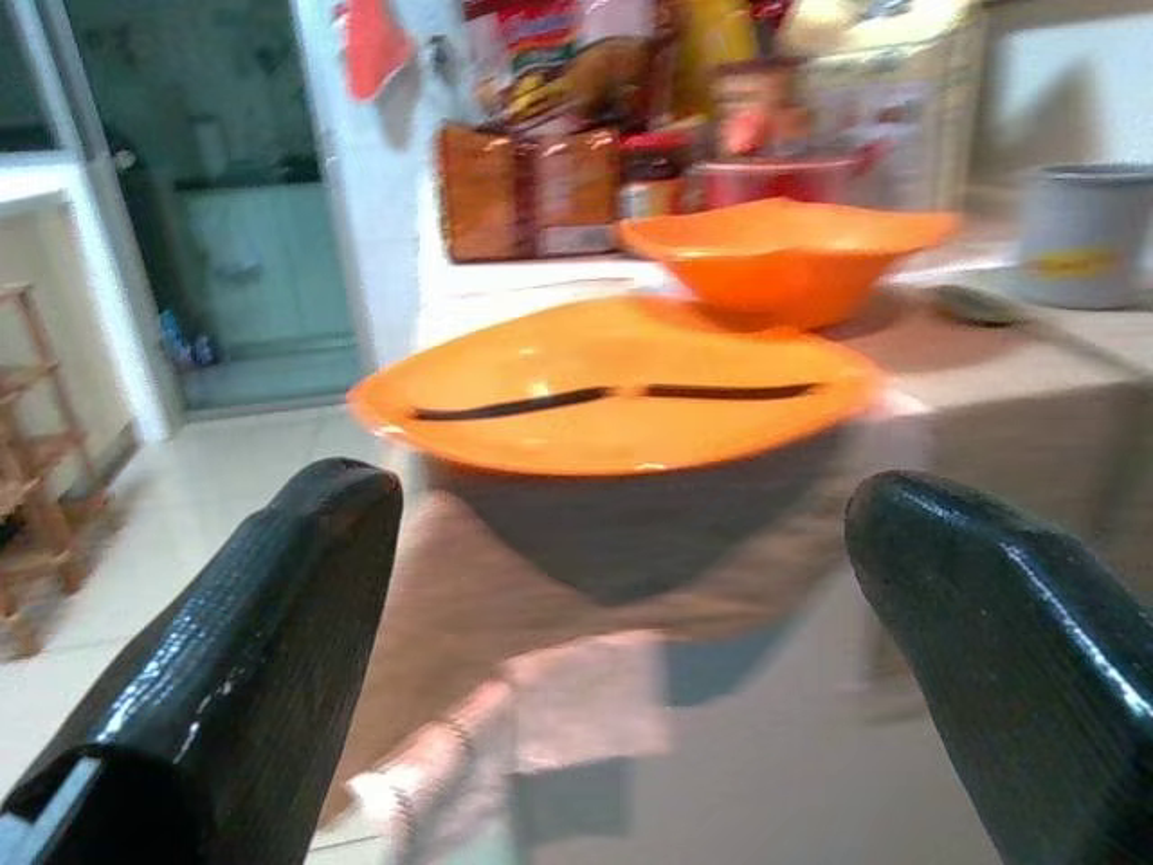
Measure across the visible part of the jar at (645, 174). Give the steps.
True size ≈ 5.2 cm
Edge pixels: (624, 173), (681, 176)
Size in the image = √((681 - 624)² + (176 - 173)²) = 57 px
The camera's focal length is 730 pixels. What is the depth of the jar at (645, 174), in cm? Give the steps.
Depth = focal length · true size / size in the image = 730 · 5.2 / 57 = 66.6 cm
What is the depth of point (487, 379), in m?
0.375
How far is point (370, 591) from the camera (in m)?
0.087
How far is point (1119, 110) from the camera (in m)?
0.589
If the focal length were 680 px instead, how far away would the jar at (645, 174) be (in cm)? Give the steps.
Depth = focal length · true size / size in the image = 680 · 5.2 / 57 = 62.0 cm
